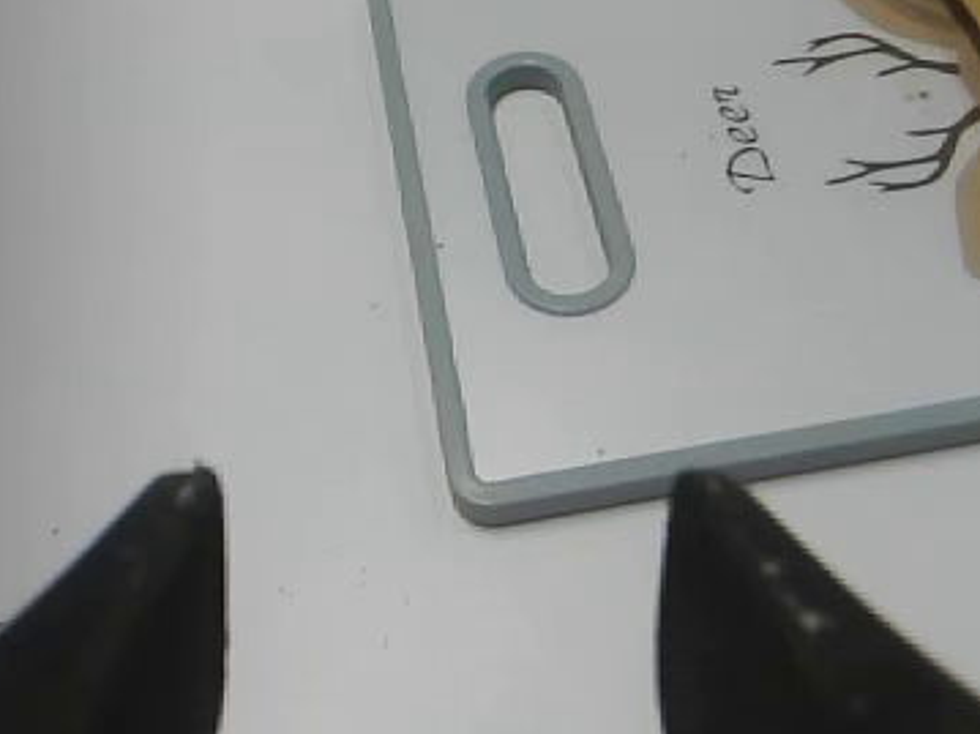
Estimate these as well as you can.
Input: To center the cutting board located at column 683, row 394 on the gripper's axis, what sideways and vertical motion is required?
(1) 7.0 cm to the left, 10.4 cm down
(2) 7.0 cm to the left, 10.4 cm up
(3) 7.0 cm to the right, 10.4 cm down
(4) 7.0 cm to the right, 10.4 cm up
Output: 3
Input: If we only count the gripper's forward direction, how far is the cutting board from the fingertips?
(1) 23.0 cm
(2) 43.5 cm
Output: 1
